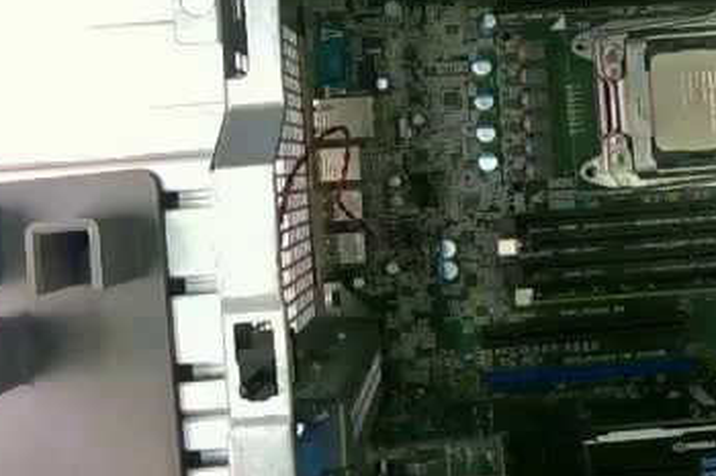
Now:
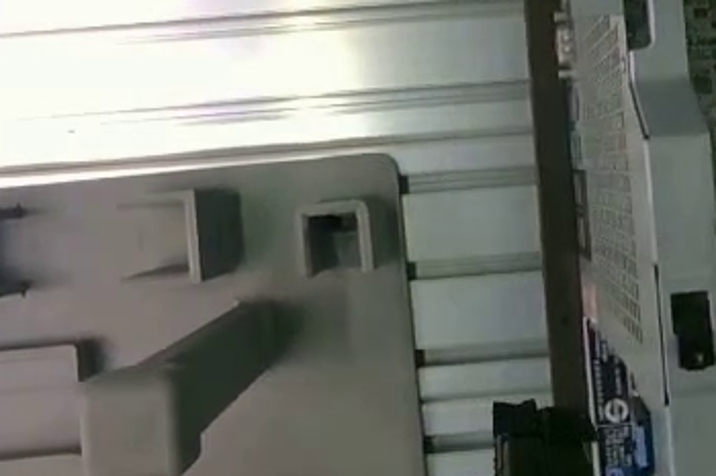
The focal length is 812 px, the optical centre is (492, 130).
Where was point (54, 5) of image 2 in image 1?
out of view
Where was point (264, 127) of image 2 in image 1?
[28, 144]
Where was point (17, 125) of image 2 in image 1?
out of view
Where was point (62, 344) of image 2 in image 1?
out of view
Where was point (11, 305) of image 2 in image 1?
out of view
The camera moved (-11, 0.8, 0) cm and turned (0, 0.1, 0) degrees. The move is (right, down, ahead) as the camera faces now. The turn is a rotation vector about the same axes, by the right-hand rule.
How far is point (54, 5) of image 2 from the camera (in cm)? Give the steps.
In image 1: out of view, so can't triangulate
Estimated depth ~ 37.1 cm
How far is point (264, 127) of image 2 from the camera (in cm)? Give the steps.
In image 1: (28, 144)
Lens distortion: small
Corrected for the turn = (28, 144) rotated by (0, -0.1, 0) degrees = (26, 144)
Disparity in x = 26 - 264 = -238 px
Pixels from centre = 26 - 492 = -466 px
Depth = (focal length * move right - pixels from centre * move ahead) / disparity = (812 * (-11) - (-466) * 0) / (-238) = (-8932 - 0) / (-238) = -8932 / (-238) = 37.5 cm
